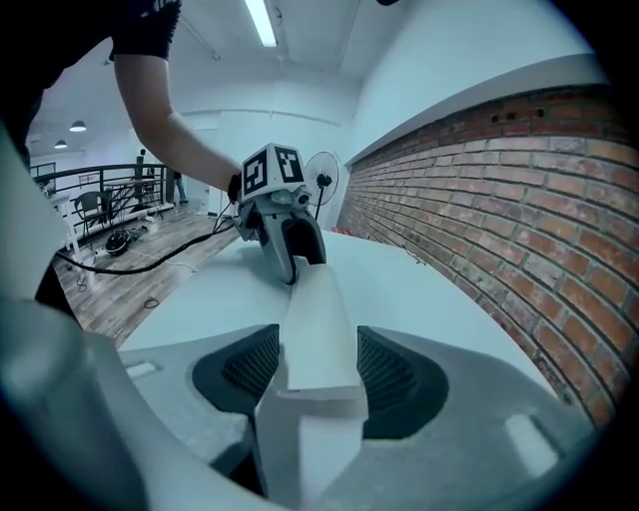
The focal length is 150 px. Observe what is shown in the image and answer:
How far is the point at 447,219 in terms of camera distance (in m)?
0.514

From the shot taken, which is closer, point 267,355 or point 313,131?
point 267,355

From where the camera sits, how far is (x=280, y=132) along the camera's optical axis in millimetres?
2060

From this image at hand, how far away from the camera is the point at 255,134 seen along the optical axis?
6.728ft

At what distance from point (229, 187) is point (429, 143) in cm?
99.4

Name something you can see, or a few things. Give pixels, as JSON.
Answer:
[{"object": "case", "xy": [317, 319]}]

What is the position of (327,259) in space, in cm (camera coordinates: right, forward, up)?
(1.6, 33.1, -0.7)

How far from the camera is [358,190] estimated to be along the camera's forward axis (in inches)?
69.60

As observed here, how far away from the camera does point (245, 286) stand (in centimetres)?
18.5

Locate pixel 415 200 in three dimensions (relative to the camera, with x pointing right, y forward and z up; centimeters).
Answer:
(53.3, 73.4, 31.9)

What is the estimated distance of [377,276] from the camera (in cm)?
31.2

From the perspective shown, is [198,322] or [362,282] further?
[362,282]

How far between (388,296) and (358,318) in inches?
3.76

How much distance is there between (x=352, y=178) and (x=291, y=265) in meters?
2.340

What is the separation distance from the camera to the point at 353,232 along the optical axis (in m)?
1.728

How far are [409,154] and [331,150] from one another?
1849mm

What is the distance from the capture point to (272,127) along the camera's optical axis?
2.015 m

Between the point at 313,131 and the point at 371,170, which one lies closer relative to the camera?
the point at 371,170
